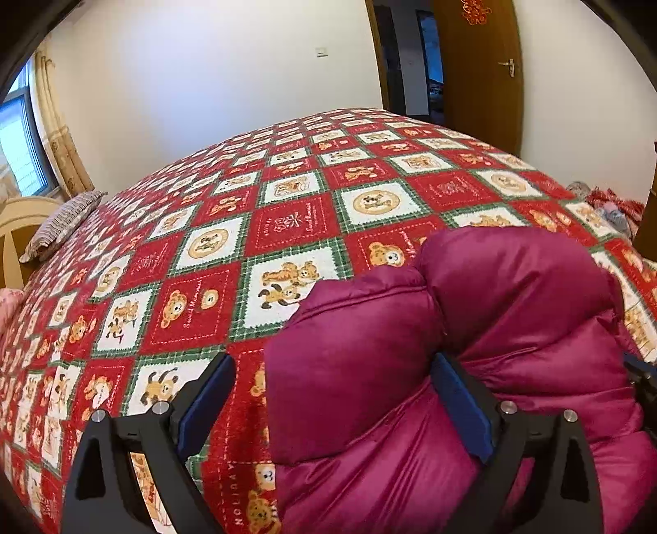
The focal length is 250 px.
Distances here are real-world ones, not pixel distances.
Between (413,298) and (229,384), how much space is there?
0.300 feet

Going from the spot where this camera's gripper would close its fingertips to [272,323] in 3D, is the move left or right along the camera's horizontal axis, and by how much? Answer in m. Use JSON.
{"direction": "left", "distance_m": 0.041}

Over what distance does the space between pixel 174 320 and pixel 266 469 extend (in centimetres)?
15.5

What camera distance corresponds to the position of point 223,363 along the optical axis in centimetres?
10.3

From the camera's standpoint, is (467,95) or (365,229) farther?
(467,95)

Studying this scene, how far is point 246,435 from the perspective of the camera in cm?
11.8

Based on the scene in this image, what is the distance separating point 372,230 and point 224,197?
0.850 ft

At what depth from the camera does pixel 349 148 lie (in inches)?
17.34

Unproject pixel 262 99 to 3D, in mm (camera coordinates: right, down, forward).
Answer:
(-531, -1425, 1534)

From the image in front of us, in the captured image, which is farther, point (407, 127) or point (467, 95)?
point (467, 95)

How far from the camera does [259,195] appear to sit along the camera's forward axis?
1.107ft

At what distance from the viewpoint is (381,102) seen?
68.42 inches

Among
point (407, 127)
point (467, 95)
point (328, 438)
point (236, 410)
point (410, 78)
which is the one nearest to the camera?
point (328, 438)

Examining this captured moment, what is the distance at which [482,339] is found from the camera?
9.9 centimetres

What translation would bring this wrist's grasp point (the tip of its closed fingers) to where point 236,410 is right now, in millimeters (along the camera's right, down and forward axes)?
(-56, 41, 0)

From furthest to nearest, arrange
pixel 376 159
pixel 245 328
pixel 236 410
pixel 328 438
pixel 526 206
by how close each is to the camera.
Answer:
pixel 376 159 → pixel 526 206 → pixel 245 328 → pixel 236 410 → pixel 328 438

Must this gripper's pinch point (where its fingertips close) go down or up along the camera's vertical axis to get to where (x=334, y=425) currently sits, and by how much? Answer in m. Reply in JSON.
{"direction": "down", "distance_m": 0.020}

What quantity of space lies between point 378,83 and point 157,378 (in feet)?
7.69

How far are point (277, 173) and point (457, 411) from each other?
1.389 ft

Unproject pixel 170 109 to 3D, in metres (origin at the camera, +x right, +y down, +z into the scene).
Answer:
(-1.267, -1.376, 1.337)

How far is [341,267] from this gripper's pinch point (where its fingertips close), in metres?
0.09

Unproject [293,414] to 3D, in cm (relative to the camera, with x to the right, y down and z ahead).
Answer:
(-1.4, 5.0, 8.8)

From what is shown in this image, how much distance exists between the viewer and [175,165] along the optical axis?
0.86 metres

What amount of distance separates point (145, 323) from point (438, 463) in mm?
257

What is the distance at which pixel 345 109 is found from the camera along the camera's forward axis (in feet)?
2.94

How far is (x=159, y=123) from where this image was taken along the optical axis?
1377 millimetres
